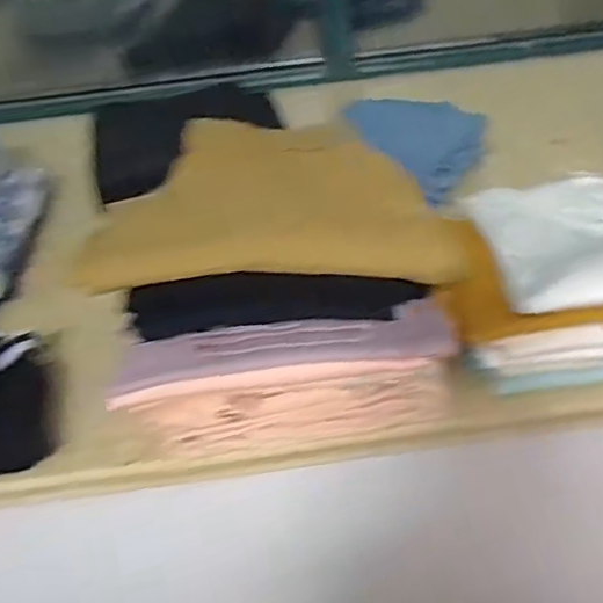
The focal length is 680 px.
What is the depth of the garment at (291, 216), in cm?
56.0
